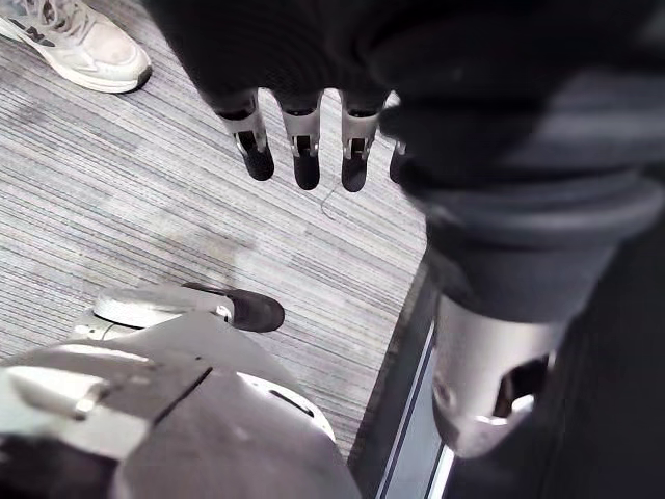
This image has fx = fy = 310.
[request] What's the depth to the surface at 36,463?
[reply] About 8.3 centimetres.
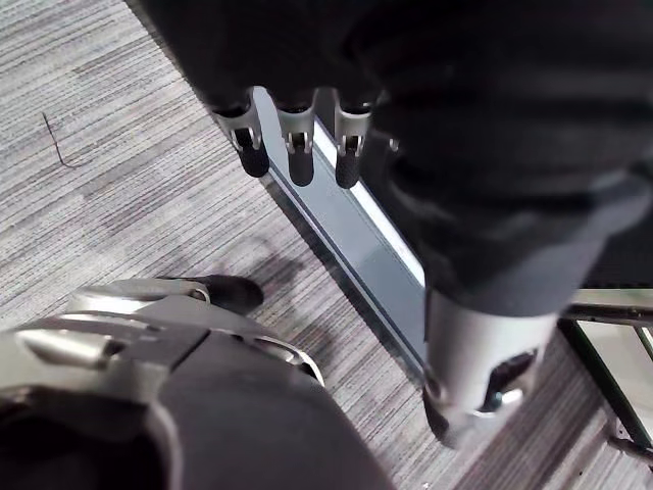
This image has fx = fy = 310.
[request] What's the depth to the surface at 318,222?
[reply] About 46.1 centimetres.
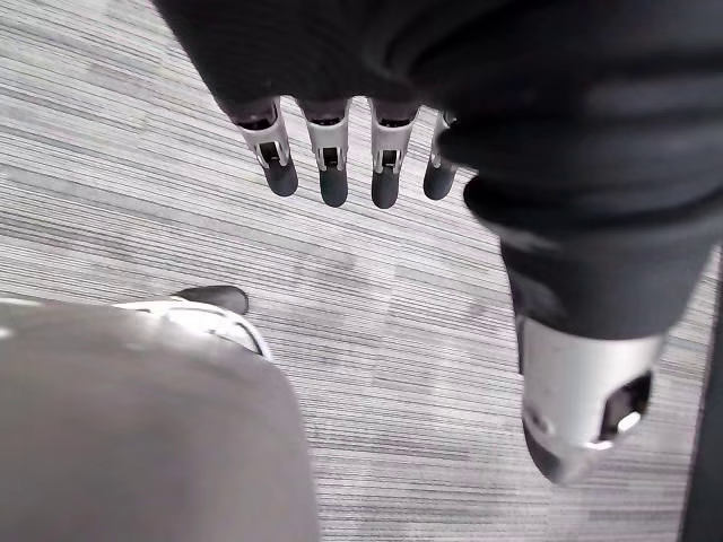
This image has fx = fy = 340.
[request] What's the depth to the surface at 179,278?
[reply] About 52.4 centimetres.
